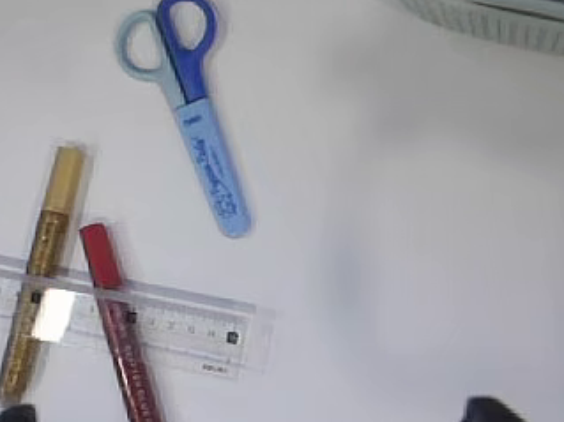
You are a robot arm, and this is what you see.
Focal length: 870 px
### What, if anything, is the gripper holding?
Nothing.

### What's the distance to point (117,135) from the camera position, in centimeters? Tell me briefly.
I'd say 42.9 cm.

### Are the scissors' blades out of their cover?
No, they're covered.

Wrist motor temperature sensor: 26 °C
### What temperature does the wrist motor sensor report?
The wrist motor sensor reports 26 °C.

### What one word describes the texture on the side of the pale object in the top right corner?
Ridged

